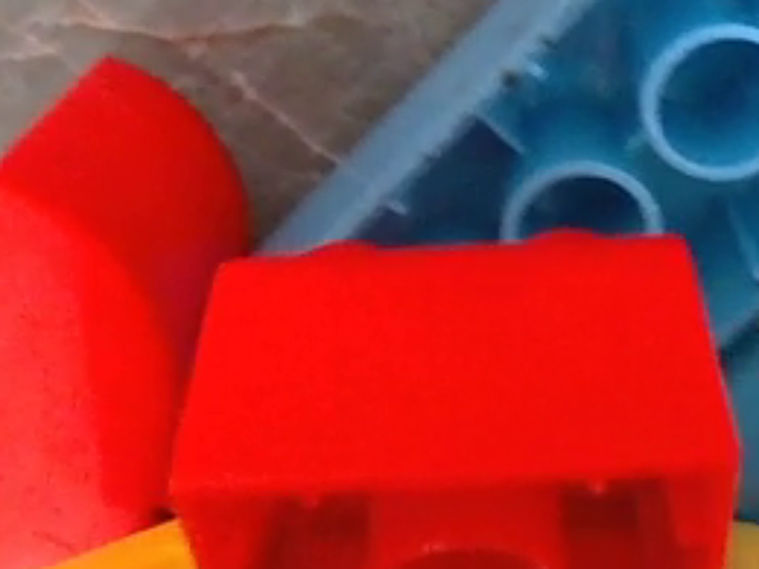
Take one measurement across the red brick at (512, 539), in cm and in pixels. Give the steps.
Real span ≈ 3.1 cm
Endpoints: (191, 539), (728, 539)
Apparent span = 728 − 191 = 537 px
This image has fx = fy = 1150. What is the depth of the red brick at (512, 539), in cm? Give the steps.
Distance from the camera = focal length × real span ÷ apparent span = 1150 × 3.1 ÷ 537 = 6.6 cm
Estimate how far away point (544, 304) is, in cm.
7.2
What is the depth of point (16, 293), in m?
0.088
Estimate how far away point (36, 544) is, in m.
0.094
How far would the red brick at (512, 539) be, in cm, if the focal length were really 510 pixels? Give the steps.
Distance from the camera = focal length × real span ÷ apparent span = 510 × 3.1 ÷ 537 = 2.9 cm
